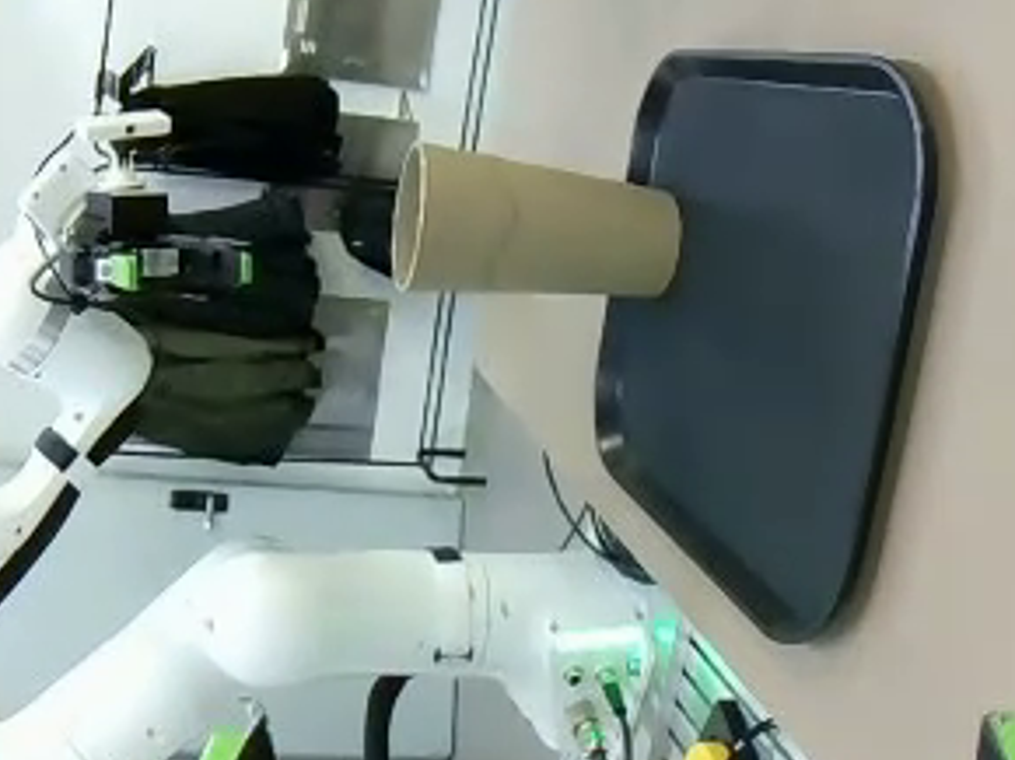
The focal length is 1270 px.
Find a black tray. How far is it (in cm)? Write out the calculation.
Pixel: (743, 394)
Endpoints: (716, 579), (803, 58)
Span in pixels = √((803 - 716)² + (579 - 58)²) = 528 px
Actual span ≈ 26.3 cm
Distance = focal length × actual span / span in pixels = 1270 × 26.3 / 528 = 63.3 cm
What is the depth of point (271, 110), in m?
3.936
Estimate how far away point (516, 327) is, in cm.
106.4
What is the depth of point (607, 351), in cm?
82.1
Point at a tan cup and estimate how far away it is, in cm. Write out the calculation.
Pixel: (488, 222)
Endpoints: (533, 293), (538, 167)
Span in pixels = √((538 - 533)² + (293 - 167)²) = 126 px
Actual span ≈ 7.2 cm
Distance = focal length × actual span / span in pixels = 1270 × 7.2 / 126 = 72.6 cm
